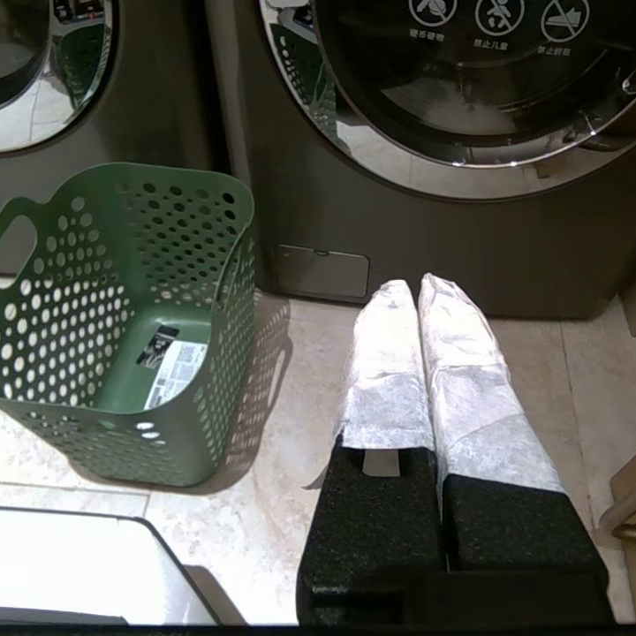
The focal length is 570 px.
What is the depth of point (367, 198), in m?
0.852
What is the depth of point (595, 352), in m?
1.049
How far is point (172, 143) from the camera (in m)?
0.836
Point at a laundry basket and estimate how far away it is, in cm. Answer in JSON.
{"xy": [105, 347], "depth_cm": 91.4}
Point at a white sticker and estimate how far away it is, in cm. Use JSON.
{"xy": [184, 356], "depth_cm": 97.7}
